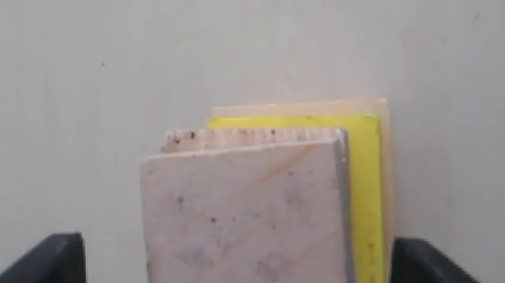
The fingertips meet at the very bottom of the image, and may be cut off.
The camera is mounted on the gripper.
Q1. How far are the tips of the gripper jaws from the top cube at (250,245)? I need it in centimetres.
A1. 0.7 centimetres

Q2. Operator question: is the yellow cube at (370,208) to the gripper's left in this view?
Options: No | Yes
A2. No

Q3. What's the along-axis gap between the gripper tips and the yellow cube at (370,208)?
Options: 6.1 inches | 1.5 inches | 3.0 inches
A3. 3.0 inches

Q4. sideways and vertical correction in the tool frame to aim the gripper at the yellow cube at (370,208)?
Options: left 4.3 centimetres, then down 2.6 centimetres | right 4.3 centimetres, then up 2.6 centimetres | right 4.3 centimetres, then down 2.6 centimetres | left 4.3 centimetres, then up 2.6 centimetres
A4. right 4.3 centimetres, then down 2.6 centimetres

